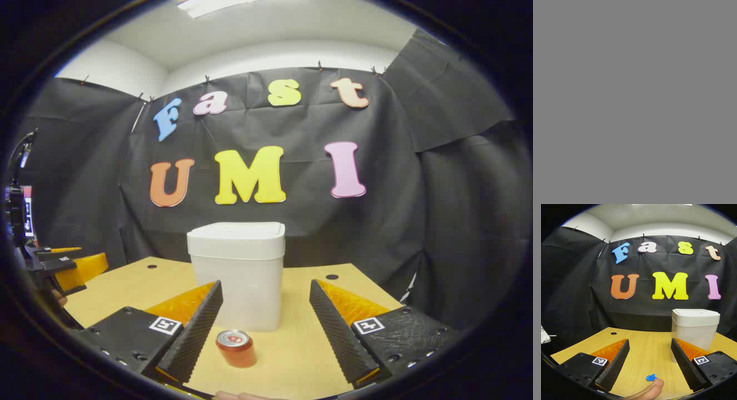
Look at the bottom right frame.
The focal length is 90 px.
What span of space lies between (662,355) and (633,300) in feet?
1.93

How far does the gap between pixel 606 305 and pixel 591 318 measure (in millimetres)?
281

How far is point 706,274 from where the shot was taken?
694mm

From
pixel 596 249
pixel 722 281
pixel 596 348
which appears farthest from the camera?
pixel 596 249

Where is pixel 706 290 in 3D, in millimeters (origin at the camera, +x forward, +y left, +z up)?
(705, -692, 143)

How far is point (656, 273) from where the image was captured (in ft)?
2.59

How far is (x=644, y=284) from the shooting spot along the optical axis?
2.644 ft

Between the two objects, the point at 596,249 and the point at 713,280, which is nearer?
the point at 713,280

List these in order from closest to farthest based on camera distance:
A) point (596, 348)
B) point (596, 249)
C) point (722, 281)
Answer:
point (596, 348) → point (722, 281) → point (596, 249)

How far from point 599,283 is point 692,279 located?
997 mm

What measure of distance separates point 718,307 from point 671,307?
0.53m

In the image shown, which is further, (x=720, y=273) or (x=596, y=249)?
(x=596, y=249)

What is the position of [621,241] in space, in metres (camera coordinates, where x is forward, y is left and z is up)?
(0.897, 0.274, 0.914)

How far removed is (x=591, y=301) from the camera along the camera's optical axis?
0.89 meters

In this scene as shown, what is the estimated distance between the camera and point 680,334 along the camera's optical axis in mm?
250

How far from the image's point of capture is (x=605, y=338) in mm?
551

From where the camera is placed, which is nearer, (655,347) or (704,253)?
(655,347)

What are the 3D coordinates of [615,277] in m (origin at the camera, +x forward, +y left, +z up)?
(0.860, 0.256, 0.287)

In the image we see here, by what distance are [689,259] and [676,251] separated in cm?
18.1

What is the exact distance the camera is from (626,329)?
2.518ft

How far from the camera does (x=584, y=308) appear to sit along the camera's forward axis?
0.84 meters

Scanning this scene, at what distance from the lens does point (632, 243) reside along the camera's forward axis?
0.86 meters

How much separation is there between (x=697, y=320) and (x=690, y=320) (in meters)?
0.03
